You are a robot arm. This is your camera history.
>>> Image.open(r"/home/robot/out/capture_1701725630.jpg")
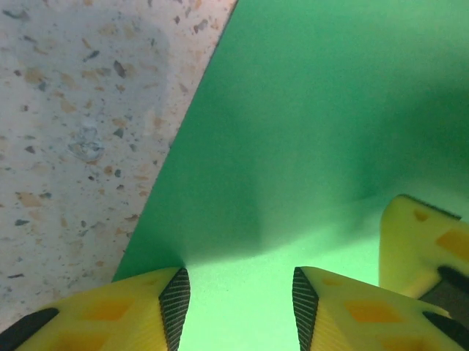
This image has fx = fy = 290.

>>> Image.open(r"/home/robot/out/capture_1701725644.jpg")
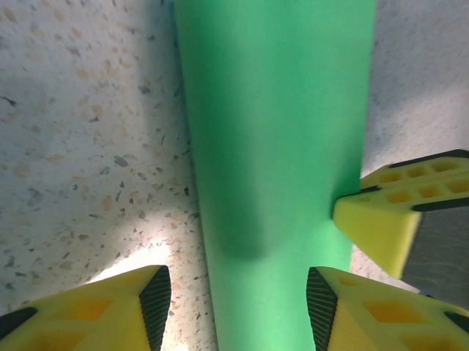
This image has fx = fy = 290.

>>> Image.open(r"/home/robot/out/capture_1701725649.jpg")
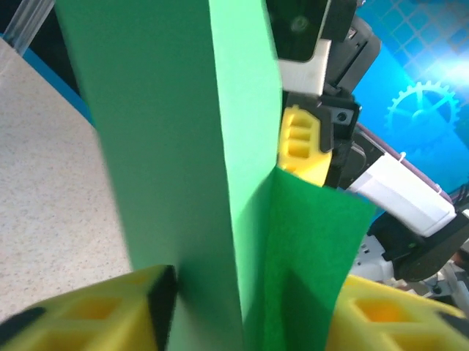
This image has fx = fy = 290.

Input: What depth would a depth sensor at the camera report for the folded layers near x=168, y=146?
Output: 7.6 cm from the camera.
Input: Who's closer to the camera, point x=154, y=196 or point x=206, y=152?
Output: Point x=206, y=152.
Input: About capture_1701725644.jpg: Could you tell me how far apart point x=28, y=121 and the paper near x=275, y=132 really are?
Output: Straight line: 7.8 cm.
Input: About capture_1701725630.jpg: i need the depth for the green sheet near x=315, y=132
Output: Around 9.3 cm.
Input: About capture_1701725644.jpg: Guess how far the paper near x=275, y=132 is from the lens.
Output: It's 10.5 cm away.
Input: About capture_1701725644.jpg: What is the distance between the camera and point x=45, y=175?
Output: The camera is 8.5 cm from point x=45, y=175.
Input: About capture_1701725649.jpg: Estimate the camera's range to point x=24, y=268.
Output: 36.5 cm or so.
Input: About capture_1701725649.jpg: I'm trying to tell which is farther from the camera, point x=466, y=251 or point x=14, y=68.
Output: Point x=14, y=68 is the more distant one.
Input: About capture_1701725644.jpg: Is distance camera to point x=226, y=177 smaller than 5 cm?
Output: No
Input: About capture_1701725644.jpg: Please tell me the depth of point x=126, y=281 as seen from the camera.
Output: The camera is 7.6 cm from point x=126, y=281.
